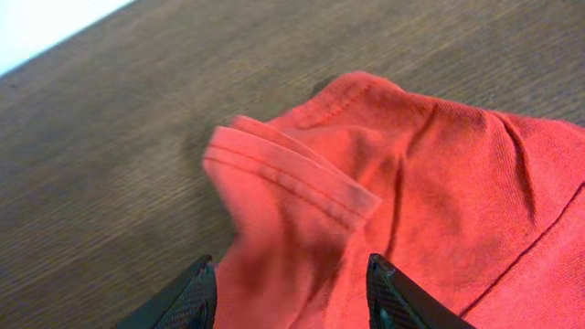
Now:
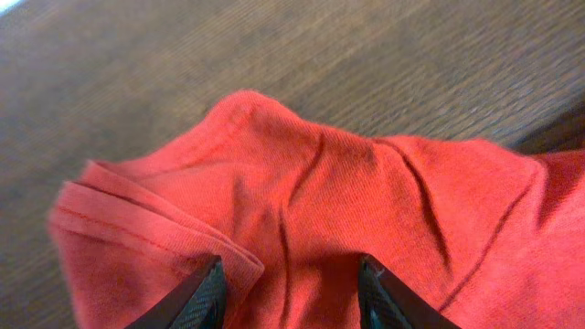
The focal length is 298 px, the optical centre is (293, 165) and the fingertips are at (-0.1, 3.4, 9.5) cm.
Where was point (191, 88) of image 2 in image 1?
[304, 66]
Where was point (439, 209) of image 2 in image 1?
[531, 168]
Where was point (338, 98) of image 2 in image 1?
[433, 83]
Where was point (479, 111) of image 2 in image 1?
[559, 99]
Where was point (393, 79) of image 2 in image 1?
[483, 70]
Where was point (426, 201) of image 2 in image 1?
[521, 161]
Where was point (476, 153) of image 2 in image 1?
[562, 130]
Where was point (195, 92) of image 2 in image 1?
[307, 70]
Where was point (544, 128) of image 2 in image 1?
out of view
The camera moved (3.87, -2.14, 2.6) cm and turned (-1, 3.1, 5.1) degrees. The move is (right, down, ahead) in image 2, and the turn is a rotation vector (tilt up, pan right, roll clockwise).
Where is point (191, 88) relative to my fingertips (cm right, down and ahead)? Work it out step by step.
Same point in image 1: (304, 66)
Lens distortion: small
With the camera's turn undone = (304, 66) rotated by (1, -3.1, -5.1) degrees = (279, 60)
Shift in x = 279 − 191 = 88 px
Pixels from centre = 279 − 293 = -14 px
Depth = (focal length × move right − pixels from centre × move ahead) ÷ shift = (298 × 3.87 − (-14) × 2.6) ÷ 88 = (1153.26 − (-36.4)) ÷ 88 = 1189.66 ÷ 88 = 13.5 cm
Right of the camera = (x − centre x) × depth ÷ focal length = (191 − 293) × 13.5 ÷ 298 = -4.6 cm
Down from the camera = (y − centre y) × depth ÷ focal length = (88 − 165) × 13.5 ÷ 298 = -3.5 cm
Offset = (right, down, depth) − fingertips = (-4.6, -3.5, 13.5) − (-0.1, 3.4, 9.5) = (-4.5, -6.9, 4.0) cm
Between the fingers? no
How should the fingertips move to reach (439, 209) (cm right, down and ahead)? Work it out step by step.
Same point in image 1: (531, 168)
Lens distortion: small
With the camera's turn undone = (531, 168) rotated by (1, -3.1, -5.1) degrees = (505, 143)
Shift in x = 505 − 439 = 66 px
Pixels from centre = 505 − 293 = 212 px
Depth = (focal length × move right − pixels from centre × move ahead) ÷ shift = (298 × 3.87 − 212 × 2.6) ÷ 66 = (1153.26 − 551.2) ÷ 66 = 602.06 ÷ 66 = 9.1 cm
Right of the camera = (x − centre x) × depth ÷ focal length = (439 − 293) × 9.1 ÷ 298 = 4.5 cm
Down from the camera = (y − centre y) × depth ÷ focal length = (209 − 165) × 9.1 ÷ 298 = 1.3 cm
Offset = (right, down, depth) − fingertips = (4.5, 1.3, 9.1) − (-0.1, 3.4, 9.5) = (4.6, -2.1, -0.4) cm
Between the fingers? no
